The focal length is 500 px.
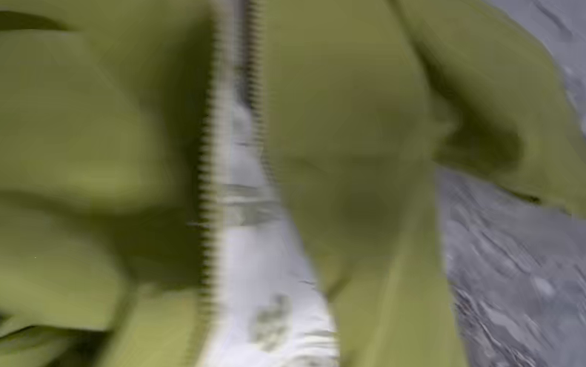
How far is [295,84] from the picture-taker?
0.313m

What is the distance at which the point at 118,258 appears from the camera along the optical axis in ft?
0.593

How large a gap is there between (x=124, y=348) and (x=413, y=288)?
220 millimetres

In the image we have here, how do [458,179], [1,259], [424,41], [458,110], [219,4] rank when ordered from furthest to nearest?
[458,179] → [458,110] → [424,41] → [219,4] → [1,259]

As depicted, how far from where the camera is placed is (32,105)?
0.576 feet

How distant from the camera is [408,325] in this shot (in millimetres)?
337

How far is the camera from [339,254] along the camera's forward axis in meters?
0.309

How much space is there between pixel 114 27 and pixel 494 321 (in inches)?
15.94

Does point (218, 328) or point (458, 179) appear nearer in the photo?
point (218, 328)

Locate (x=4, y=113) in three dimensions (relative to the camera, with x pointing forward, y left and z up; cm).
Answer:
(16.8, 10.7, 2.5)

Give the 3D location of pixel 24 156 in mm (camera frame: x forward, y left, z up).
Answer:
(172, 102, 10)

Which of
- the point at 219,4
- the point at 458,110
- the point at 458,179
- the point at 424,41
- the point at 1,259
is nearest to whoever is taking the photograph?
the point at 1,259

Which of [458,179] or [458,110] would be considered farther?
[458,179]

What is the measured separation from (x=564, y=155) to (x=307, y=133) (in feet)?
0.719

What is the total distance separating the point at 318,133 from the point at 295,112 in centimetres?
2.0

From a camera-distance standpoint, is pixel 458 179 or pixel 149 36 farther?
pixel 458 179

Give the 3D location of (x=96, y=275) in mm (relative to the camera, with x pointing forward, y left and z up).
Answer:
(172, 73, -31)

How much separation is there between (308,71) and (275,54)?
0.083 ft

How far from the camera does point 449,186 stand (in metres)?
0.457

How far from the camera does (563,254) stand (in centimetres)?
55.3

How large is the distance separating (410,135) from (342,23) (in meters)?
0.086

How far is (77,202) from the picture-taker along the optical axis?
184mm

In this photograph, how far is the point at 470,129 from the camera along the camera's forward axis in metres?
0.408
